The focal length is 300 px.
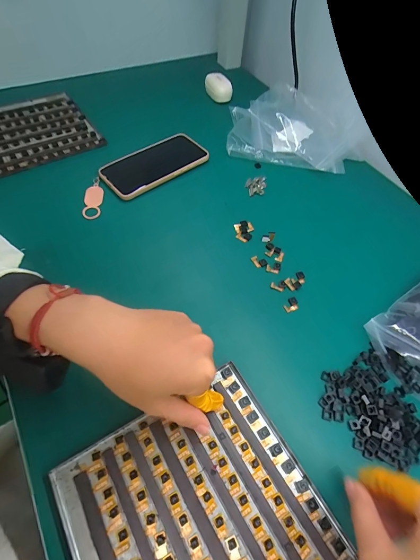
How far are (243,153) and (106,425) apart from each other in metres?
0.436

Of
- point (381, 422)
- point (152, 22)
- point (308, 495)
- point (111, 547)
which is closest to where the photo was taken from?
point (111, 547)

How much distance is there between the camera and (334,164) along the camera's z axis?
1.568 ft

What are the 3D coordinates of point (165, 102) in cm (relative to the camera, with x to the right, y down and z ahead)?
(-11.7, -46.5, 77.6)

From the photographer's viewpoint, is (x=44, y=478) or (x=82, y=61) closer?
(x=44, y=478)

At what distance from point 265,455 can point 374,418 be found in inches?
4.25

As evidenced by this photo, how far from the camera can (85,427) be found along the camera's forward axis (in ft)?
0.854

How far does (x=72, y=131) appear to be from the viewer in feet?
1.618

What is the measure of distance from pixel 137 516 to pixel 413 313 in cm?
33.7

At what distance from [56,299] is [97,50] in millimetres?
520

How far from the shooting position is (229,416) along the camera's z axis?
0.277 m

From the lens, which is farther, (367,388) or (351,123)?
(351,123)

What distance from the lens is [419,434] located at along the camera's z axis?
10.69 inches

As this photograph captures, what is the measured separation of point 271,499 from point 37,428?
204 millimetres

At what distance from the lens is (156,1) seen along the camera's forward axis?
0.568m

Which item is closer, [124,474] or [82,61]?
[124,474]

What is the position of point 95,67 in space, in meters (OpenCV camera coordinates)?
(-0.222, -0.412, 0.573)

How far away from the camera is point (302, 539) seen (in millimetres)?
231

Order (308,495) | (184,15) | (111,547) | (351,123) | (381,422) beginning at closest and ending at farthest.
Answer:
(111,547), (308,495), (381,422), (351,123), (184,15)

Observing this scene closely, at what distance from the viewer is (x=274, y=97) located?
0.534 m

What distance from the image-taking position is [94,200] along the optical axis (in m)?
0.410

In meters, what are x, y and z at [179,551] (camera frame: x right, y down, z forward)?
(-0.023, 0.204, 0.223)

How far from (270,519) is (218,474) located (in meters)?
0.051
